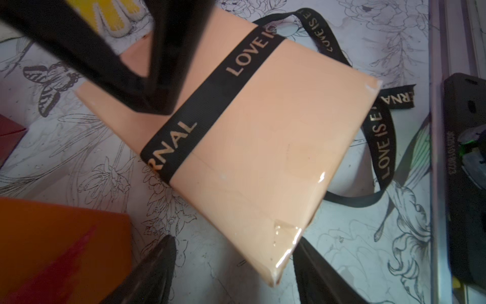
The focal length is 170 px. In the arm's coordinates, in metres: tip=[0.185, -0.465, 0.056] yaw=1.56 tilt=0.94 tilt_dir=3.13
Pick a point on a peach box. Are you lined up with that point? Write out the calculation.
Peach box: at (262, 147)
Going straight down, the gripper lands at: (235, 245)
Offset right in the image ≈ 0.016 m
Offset up in the image ≈ 0.045 m
Image right, in the arm's axes = (cos(yaw), sin(yaw)) = (cos(1.56), sin(1.56)) = (0.011, 1.000)
Image up, in the arm's axes = (-sin(yaw), cos(yaw)) = (-1.000, 0.011)
Move = offset right × image right + offset up × image up = 0.016 × (0.011, 1.000) + 0.045 × (-1.000, 0.011) = (-0.045, 0.016) m
Target = tip + move = (0.185, -0.465) + (-0.045, 0.016) = (0.140, -0.449) m
Distance to move = √((-0.045)² + 0.016²) = 0.048 m
Lined up (within 0.02 m)? 0.048 ≥ 0.02, so no
